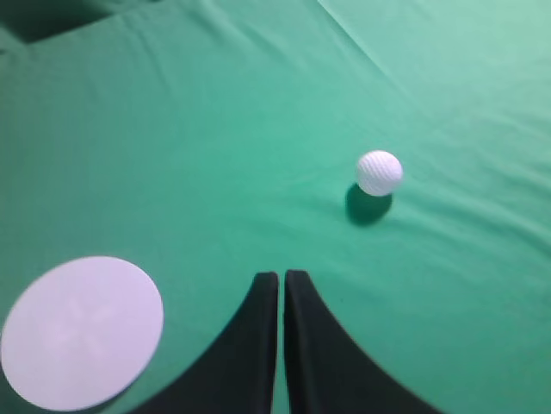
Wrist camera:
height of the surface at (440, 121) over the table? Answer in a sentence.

Relative to the table, the height of the surface at (440, 121) is 0.000 metres.

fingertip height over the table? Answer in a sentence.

The tool tip's height over the table is 0.212 metres.

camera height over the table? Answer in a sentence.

The camera is 0.330 metres above the table.

